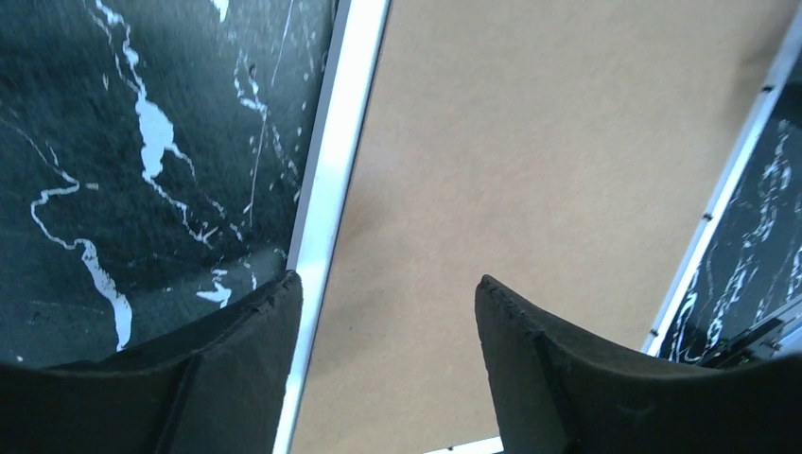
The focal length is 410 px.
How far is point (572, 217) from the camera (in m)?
0.248
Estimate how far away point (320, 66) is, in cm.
16.4
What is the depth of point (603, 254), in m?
0.279
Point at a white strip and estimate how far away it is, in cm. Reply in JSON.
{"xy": [340, 78], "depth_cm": 15.8}
